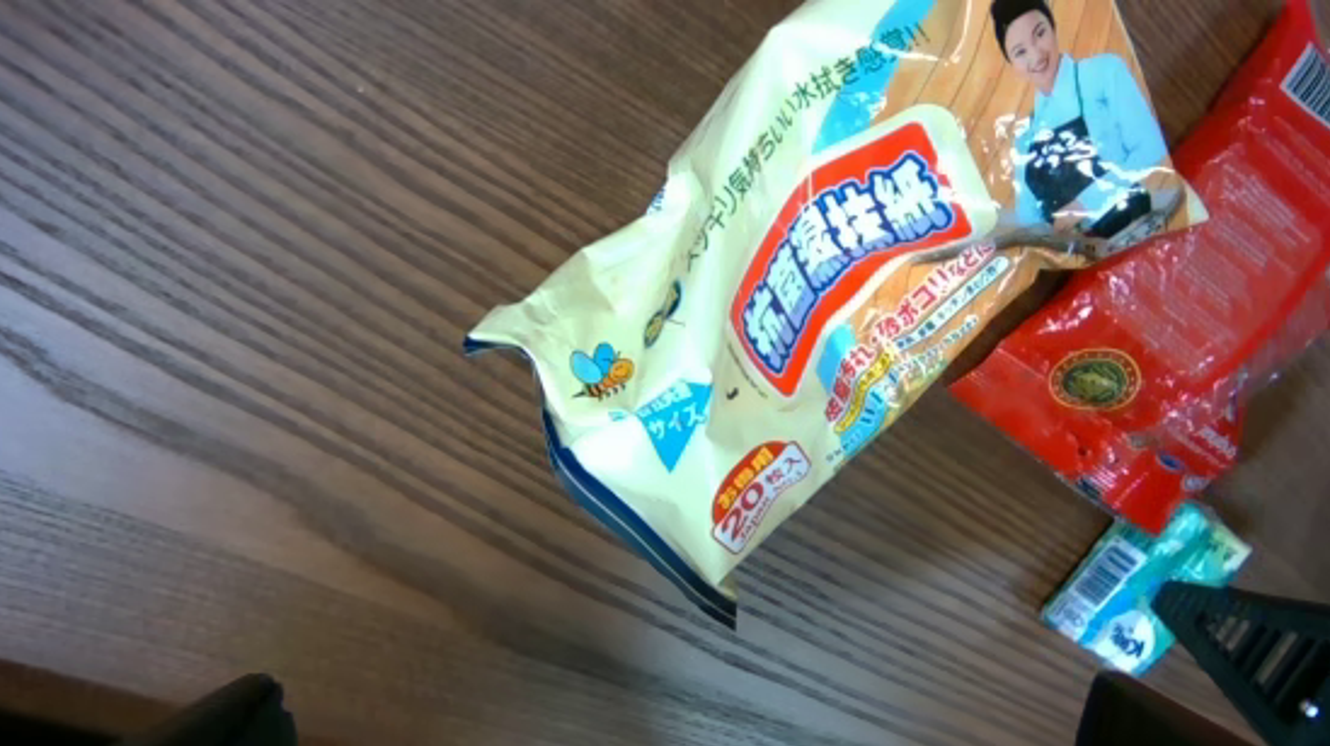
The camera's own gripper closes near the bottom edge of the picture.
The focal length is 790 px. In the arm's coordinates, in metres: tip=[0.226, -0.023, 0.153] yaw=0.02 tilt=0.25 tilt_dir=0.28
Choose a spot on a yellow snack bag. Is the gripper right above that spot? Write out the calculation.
Yellow snack bag: at (924, 156)
Where the gripper would land: (571, 389)
Gap right in the image ≈ 0.097 m
Gap up in the image ≈ 0.058 m
Image right, in the arm's axes = (cos(yaw), sin(yaw)) = (cos(0.02), sin(0.02)) = (1.000, 0.020)
Image up, in the arm's axes = (-sin(yaw), cos(yaw)) = (-0.020, 1.000)
Move = gap right × image right + gap up × image up = 0.097 × (1.000, 0.020) + 0.058 × (-0.020, 1.000) = (0.096, 0.060) m
Goal = tip + move = (0.226, -0.023) + (0.096, 0.060) = (0.322, 0.037) m
Length of the move = √(0.096² + 0.060²) = 0.113 m
Lined up (within 0.02 m)? 0.113 ≥ 0.02, so no
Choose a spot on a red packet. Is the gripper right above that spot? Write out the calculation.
Red packet: at (1113, 386)
Where the gripper would land: (571, 389)
Gap right in the image ≈ 0.187 m
Gap up in the image ≈ -0.018 m
Image right, in the arm's axes = (cos(yaw), sin(yaw)) = (cos(0.02), sin(0.02)) = (1.000, 0.020)
Image up, in the arm's axes = (-sin(yaw), cos(yaw)) = (-0.020, 1.000)
Move = gap right × image right + gap up × image up = 0.187 × (1.000, 0.020) + (-0.018) × (-0.020, 1.000) = (0.187, -0.014) m
Goal = tip + move = (0.226, -0.023) + (0.187, -0.014) = (0.413, -0.037) m
Length of the move = √(0.187² + (-0.014)²) = 0.188 m
Lined up (within 0.02 m)? 0.188 ≥ 0.02, so no
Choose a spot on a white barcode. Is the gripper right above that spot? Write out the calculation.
White barcode: at (1311, 85)
Where the gripper would land: (571, 389)
Gap right in the image ≈ 0.239 m
Gap up in the image ≈ 0.079 m
Image right, in the arm's axes = (cos(yaw), sin(yaw)) = (cos(0.02), sin(0.02)) = (1.000, 0.020)
Image up, in the arm's axes = (-sin(yaw), cos(yaw)) = (-0.020, 1.000)
Move = gap right × image right + gap up × image up = 0.239 × (1.000, 0.020) + 0.079 × (-0.020, 1.000) = (0.237, 0.084) m
Goal = tip + move = (0.226, -0.023) + (0.237, 0.084) = (0.463, 0.061) m
Length of the move = √(0.237² + 0.084²) = 0.251 m
Lined up (within 0.02 m)? 0.251 ≥ 0.02, so no
